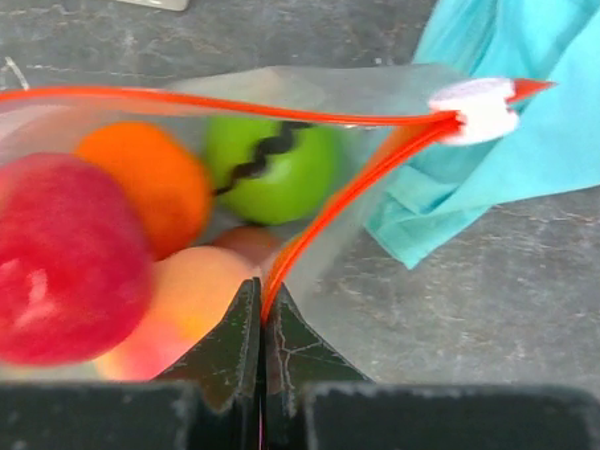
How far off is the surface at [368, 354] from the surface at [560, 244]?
about 0.140 m
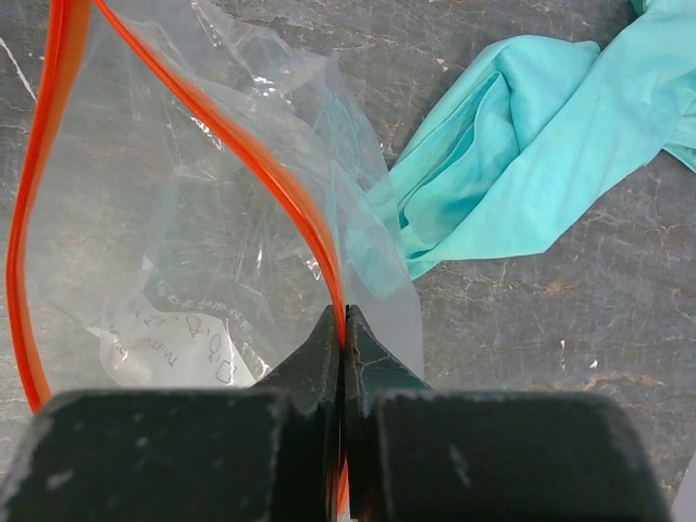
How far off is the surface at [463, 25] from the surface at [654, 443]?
about 0.478 m
